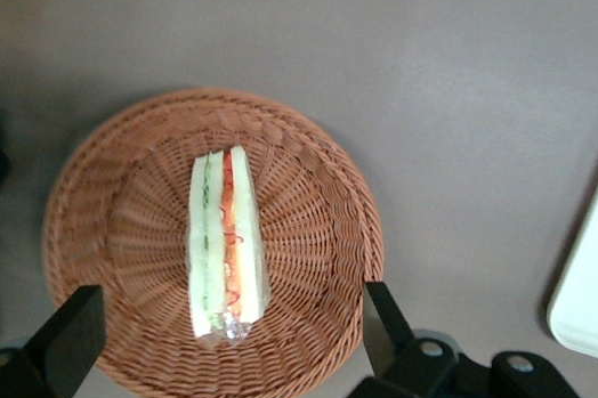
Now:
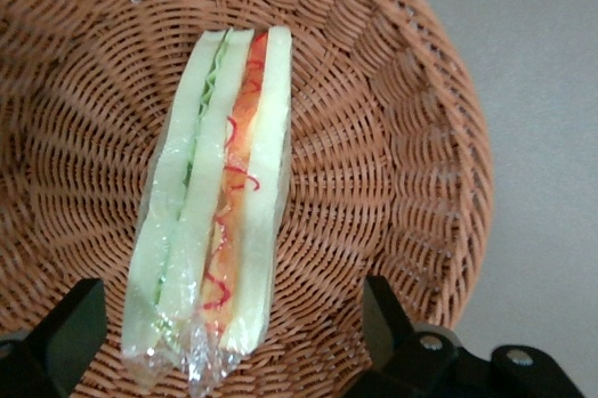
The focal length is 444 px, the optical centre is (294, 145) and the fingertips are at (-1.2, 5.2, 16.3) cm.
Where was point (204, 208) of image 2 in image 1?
[218, 258]
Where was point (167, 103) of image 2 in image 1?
[185, 202]
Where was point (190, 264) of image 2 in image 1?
[217, 286]
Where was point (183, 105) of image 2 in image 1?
[194, 206]
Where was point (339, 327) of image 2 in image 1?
[322, 309]
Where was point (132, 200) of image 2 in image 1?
[178, 263]
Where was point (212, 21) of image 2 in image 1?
[199, 149]
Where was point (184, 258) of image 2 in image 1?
[214, 284]
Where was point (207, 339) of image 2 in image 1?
[233, 319]
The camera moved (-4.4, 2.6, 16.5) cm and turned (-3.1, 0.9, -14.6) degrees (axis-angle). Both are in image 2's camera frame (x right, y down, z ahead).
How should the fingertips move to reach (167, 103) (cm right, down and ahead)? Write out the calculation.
Match in image 1: (185, 202)
Lens distortion: small
Corrected for the turn = (185, 202) rotated by (3.1, -0.9, 14.6) degrees = (170, 148)
Parallax in y = 148 − 103 = 45 px
Pixels from centre = 148 − 145 = 3 px
Depth = (focal length × move down − pixels from centre × move ahead) ÷ parallax = (444 × 2.6 − 3 × 16.5) ÷ 45 = (1154.4 − 49.5) ÷ 45 = 1104.9 ÷ 45 = 24.6 cm
Right of the camera = (x − centre x) × depth ÷ focal length = (167 − 294) × 24.6 ÷ 444 = -7.0 cm
Down from the camera = (y − centre y) × depth ÷ focal length = (103 − 145) × 24.6 ÷ 444 = -2.3 cm
From the fingertips = (right, down, depth) − fingertips = (-7.0, -2.3, 24.6) − (-1.2, 5.2, 16.3) = (-5.8, -7.5, 8.3) cm
Is that point where the fingertips would close? no
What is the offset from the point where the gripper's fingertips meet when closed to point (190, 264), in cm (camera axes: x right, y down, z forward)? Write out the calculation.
Match in image 1: (217, 286)
Lens distortion: small, but the point shifts too little to triangulate reliably
Depth ≈ 14.9 cm
Right of the camera = (x − centre x) × depth ÷ focal length = (190 − 294) × 14.9 ÷ 444 = -3.5 cm
Down from the camera = (y − centre y) × depth ÷ focal length = (264 − 145) × 14.9 ÷ 444 = 4.0 cm
From the fingertips = (right, down, depth) − fingertips = (-3.5, 4.0, 14.9) − (-1.2, 5.2, 16.3) = (-2.3, -1.2, -1.4) cm
Is that point where the fingertips would close? maybe
